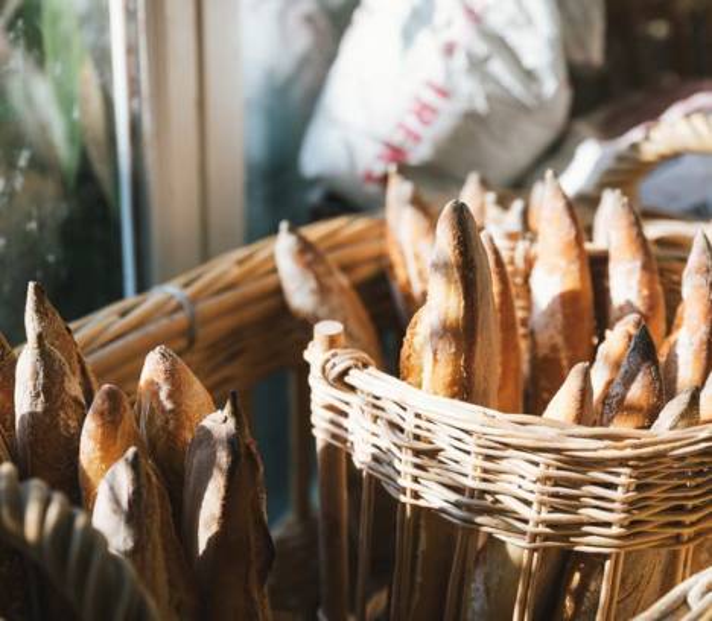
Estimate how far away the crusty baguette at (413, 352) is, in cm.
63.6
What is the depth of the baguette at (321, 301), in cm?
81.0
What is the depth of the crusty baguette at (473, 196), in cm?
90.1
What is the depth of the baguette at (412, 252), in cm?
85.7
